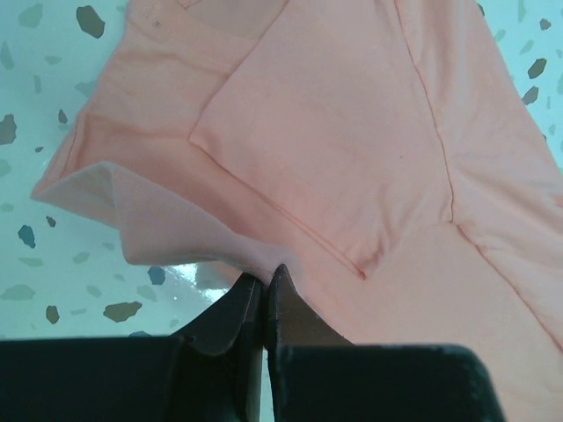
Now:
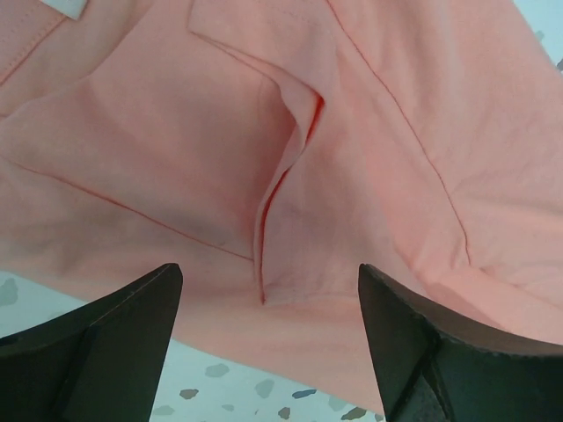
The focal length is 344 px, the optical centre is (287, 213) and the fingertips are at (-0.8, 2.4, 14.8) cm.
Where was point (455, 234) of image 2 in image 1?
[445, 191]
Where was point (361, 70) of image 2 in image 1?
[407, 62]
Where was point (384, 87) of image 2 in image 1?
[419, 76]
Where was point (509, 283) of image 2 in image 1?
[476, 244]
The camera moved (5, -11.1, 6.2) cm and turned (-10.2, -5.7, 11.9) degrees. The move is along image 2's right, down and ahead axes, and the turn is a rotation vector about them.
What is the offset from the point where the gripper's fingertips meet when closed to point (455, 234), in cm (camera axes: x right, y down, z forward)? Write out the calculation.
Same point in image 1: (445, 191)
Lens distortion: small
Corrected for the turn = (445, 191) rotated by (10.2, 5.7, -11.9) degrees = (480, 86)
Disparity in y = 86 - 234 = -148 px
Pixels from centre = 86 - 213 = -127 px
Depth = (focal length * move down - pixels from centre * move ahead) / disparity = (344 * (-11.1) - (-127) * 6.2) / (-148) = (-3818.4 - (-787.4)) / (-148) = -3031 / (-148) = 20.5 cm
Right of the camera = (x - centre x) * depth / focal length = (455 - 287) * 20.5 / 344 = 10.0 cm
Down from the camera = (y - centre y) * depth / focal length = (234 - 213) * 20.5 / 344 = 1.3 cm
Offset = (right, down, depth) - fingertips = (10.0, 1.3, 20.5) - (-0.8, 2.4, 14.8) = (10.8, -1.1, 5.7) cm
Between the fingers? no
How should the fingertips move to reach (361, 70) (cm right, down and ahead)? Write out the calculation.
Same point in image 1: (407, 62)
Lens distortion: small
Corrected for the turn = (407, 62) rotated by (10.2, 5.7, -11.9) degrees = (416, -56)
Disparity in y = -56 - 70 = -126 px
Pixels from centre = -56 - 213 = -269 px
Depth = (focal length * move down - pixels from centre * move ahead) / disparity = (344 * (-11.1) - (-269) * 6.2) / (-126) = (-3818.4 - (-1667.8)) / (-126) = -2150.6 / (-126) = 17.1 cm
Right of the camera = (x - centre x) * depth / focal length = (361 - 287) * 17.1 / 344 = 3.7 cm
Down from the camera = (y - centre y) * depth / focal length = (70 - 213) * 17.1 / 344 = -7.1 cm
Offset = (right, down, depth) - fingertips = (3.7, -7.1, 17.1) - (-0.8, 2.4, 14.8) = (4.5, -9.5, 2.3) cm
Between the fingers? no
